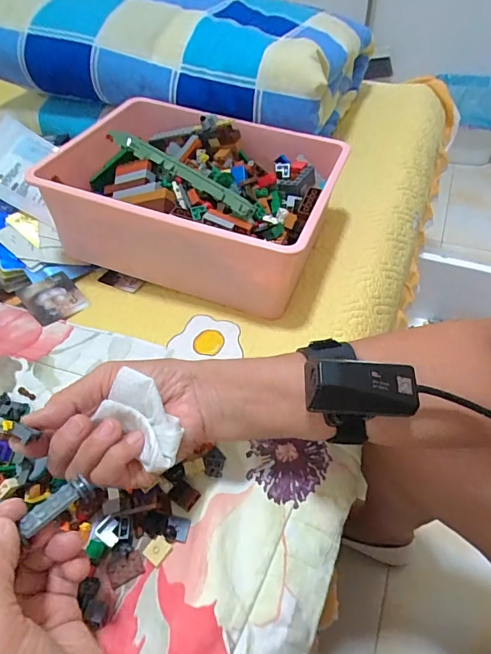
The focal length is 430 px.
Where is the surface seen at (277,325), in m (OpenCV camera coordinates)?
(0.035, -0.002, 0.471)

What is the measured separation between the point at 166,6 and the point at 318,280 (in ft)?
1.472

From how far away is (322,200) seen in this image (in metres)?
0.448

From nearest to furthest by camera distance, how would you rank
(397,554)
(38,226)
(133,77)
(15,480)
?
(15,480) → (38,226) → (133,77) → (397,554)

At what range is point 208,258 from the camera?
44.2 centimetres

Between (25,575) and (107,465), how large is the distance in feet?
0.236

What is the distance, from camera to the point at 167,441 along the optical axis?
276 millimetres

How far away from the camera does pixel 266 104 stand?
57.2 cm

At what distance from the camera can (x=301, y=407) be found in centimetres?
30.2

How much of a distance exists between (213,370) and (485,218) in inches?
57.07

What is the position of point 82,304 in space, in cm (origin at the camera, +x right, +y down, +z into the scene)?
(-18.8, -2.5, 50.0)

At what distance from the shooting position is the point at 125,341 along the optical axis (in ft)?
1.453

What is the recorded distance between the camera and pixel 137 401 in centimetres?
28.7

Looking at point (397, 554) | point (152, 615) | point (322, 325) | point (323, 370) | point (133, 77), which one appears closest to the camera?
point (323, 370)

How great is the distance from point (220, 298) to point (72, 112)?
419 millimetres

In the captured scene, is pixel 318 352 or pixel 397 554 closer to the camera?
pixel 318 352

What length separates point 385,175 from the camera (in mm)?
679

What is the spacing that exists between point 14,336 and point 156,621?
1.052 feet

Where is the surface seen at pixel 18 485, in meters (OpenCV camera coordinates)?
(-0.176, 0.123, 0.336)

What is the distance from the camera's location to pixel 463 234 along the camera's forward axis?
136.1cm

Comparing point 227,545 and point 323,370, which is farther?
point 227,545

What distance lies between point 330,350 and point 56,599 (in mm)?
228
